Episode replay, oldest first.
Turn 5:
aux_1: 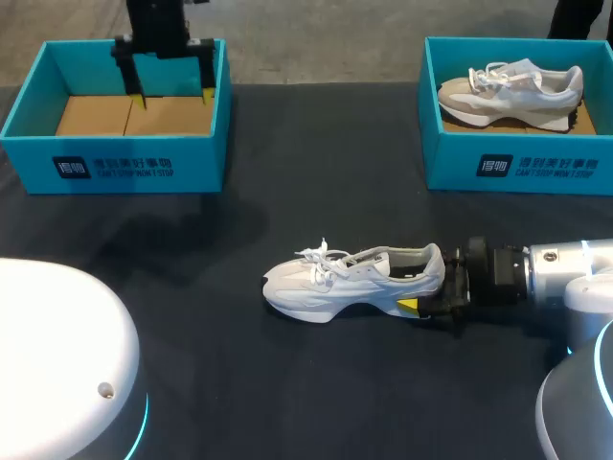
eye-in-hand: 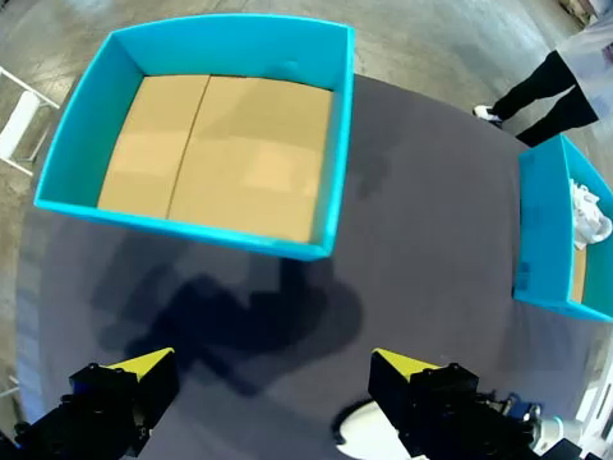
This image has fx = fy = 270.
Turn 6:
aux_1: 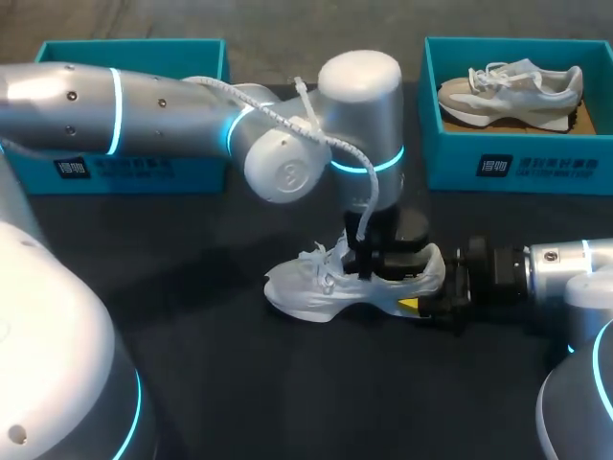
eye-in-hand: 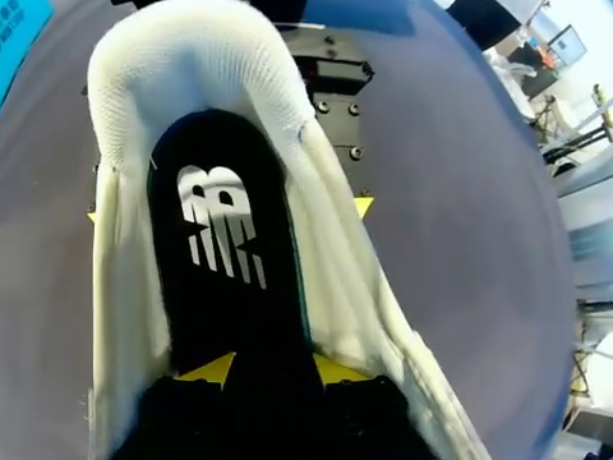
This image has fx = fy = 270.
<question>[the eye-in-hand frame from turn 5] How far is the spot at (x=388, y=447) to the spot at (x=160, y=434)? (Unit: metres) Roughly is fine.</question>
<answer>about 0.37 meters</answer>
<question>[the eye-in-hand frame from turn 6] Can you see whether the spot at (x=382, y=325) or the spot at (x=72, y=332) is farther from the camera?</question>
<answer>the spot at (x=72, y=332)</answer>
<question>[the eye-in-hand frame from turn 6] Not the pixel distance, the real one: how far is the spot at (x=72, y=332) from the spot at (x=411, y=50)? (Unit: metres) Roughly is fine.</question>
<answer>about 0.38 meters</answer>
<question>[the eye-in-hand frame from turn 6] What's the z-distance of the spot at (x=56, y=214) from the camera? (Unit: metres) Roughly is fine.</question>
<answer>about 0.12 meters</answer>
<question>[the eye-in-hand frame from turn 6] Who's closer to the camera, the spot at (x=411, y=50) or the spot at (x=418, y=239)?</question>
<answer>the spot at (x=418, y=239)</answer>
